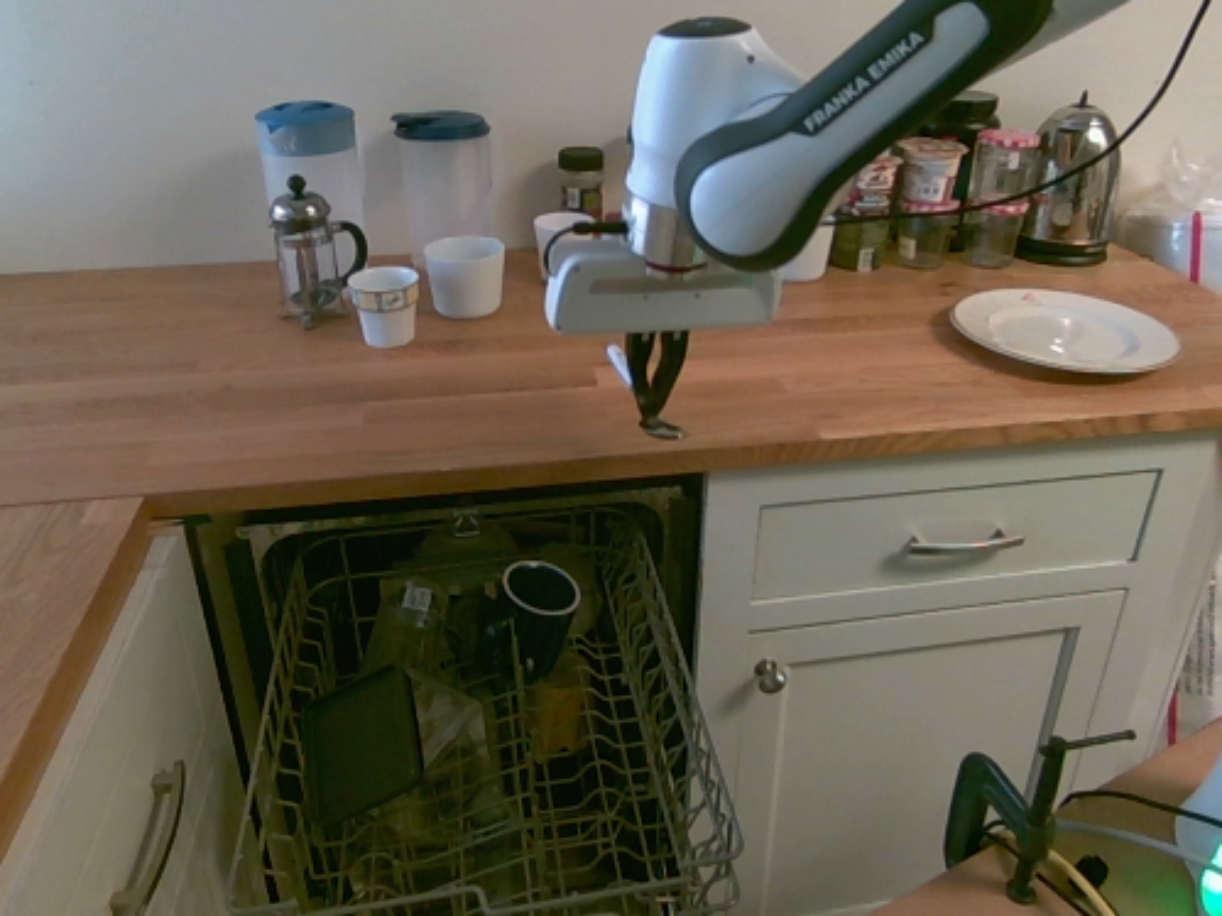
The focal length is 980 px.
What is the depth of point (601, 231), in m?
0.778
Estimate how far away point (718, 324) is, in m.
0.837
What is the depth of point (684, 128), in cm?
70.4
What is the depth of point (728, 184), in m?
0.613
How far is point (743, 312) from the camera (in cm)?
83.5
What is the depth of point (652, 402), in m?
0.882
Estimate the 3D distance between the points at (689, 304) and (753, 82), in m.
0.200
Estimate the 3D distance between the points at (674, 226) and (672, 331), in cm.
12.2
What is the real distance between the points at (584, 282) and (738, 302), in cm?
13.7
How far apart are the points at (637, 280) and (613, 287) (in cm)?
2.1
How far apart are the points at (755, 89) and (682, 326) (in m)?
0.217
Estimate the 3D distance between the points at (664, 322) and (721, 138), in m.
0.231
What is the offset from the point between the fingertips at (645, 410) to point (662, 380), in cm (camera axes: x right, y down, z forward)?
1.3, -2.7, -3.1
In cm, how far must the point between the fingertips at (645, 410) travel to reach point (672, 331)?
9.4
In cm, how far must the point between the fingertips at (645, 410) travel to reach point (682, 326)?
10.4
